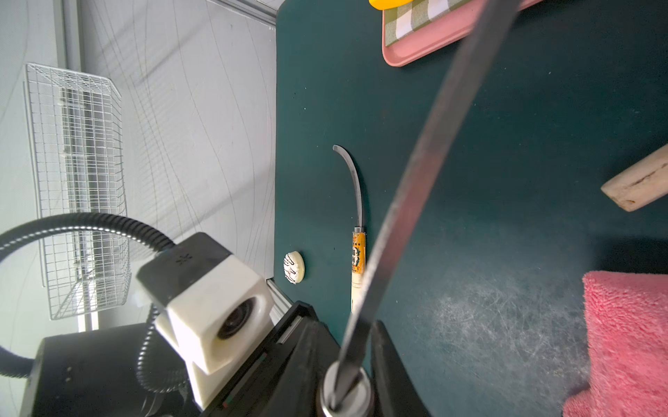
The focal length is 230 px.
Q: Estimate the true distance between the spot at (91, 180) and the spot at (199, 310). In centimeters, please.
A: 59.4 centimeters
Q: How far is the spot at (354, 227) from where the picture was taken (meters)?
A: 0.415 meters
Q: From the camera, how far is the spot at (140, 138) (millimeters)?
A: 525 millimeters
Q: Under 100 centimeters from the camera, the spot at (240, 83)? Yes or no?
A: yes
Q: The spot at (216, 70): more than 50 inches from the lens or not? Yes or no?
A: no
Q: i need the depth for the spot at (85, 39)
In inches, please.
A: 18.1 inches
